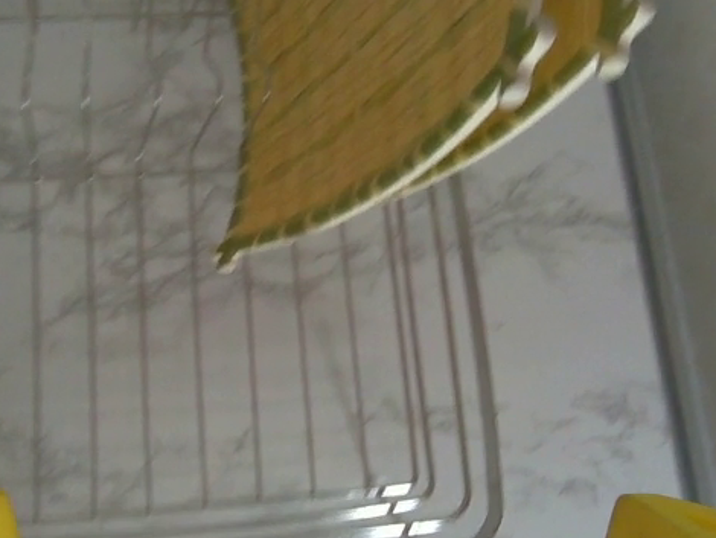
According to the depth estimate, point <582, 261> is 412 millimetres from the camera.
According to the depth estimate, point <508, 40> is 182 millimetres from the camera.
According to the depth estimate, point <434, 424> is 371 millimetres from the camera.
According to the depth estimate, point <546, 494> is 372 millimetres from the camera.
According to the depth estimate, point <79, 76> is 386 millimetres from the camera.
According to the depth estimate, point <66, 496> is 327 millimetres from the camera.
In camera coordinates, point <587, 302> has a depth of 406 millimetres.
